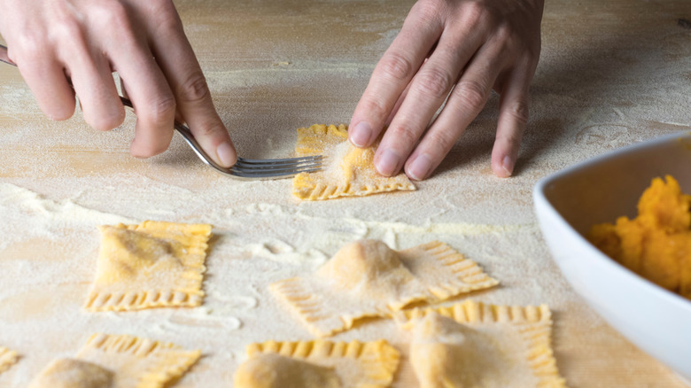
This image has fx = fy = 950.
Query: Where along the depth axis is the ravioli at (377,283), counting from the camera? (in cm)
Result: 36.2 cm
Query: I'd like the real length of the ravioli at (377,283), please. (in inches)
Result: 3.1 in
